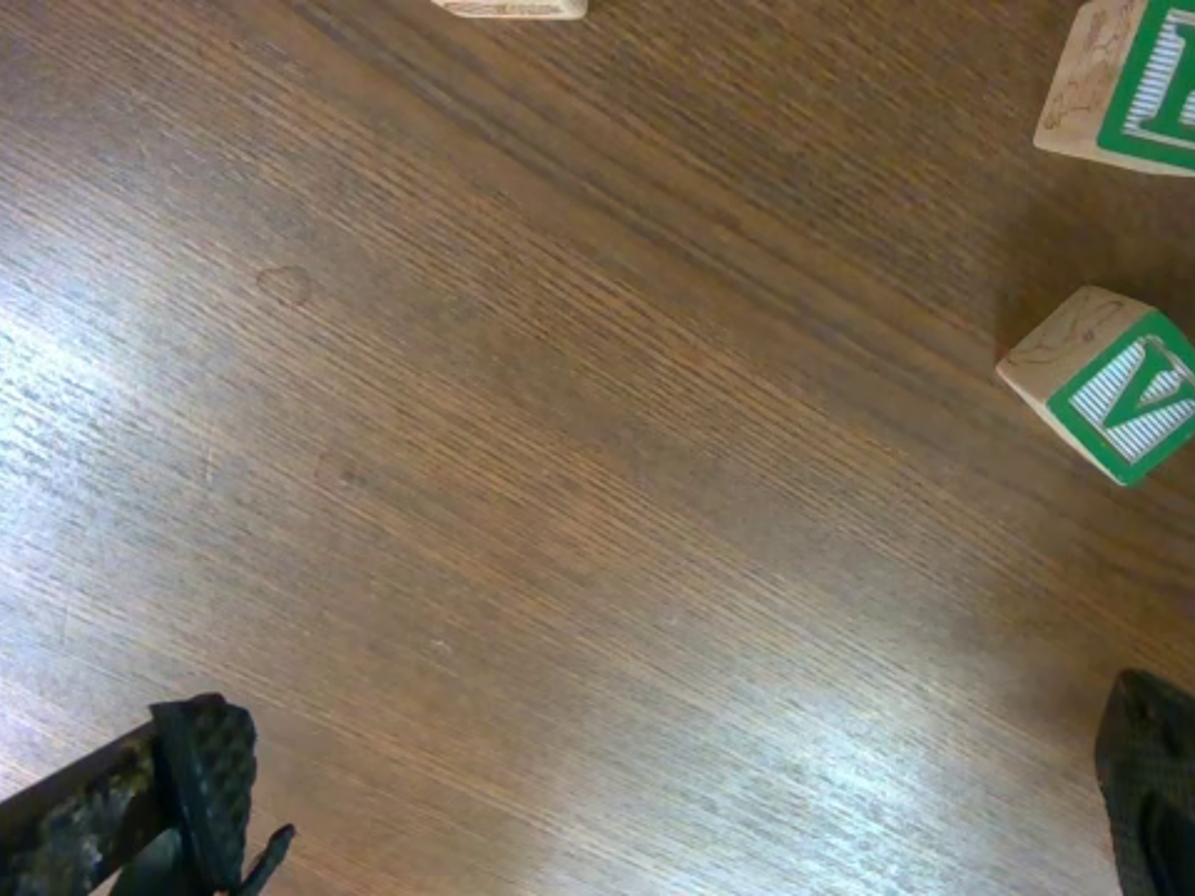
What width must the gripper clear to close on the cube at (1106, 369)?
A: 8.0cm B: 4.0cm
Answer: B
